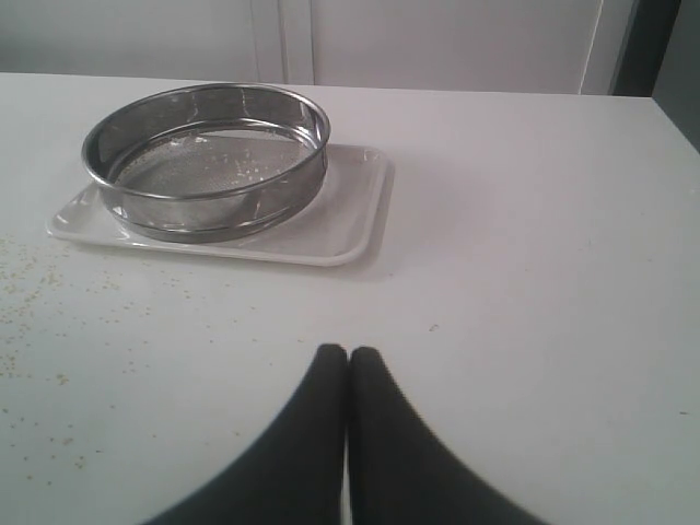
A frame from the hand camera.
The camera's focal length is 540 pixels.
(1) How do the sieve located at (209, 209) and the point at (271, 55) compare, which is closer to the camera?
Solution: the sieve located at (209, 209)
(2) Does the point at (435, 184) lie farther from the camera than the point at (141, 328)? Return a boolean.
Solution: true
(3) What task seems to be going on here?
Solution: Possibly sieving a granular material
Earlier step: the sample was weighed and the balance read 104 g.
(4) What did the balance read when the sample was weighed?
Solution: The balance read 104 g.
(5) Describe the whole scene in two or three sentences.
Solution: A round metal sieve sits on a white tray toward the back left of a pale work surface. Small brownish specks are scattered over the surface, mostly on the left. Dark, pointed gripper fingers reach in from the bottom edge, and a pale panel stands behind the surface.
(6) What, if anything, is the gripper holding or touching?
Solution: The gripper doesn't appear to be holding anything.
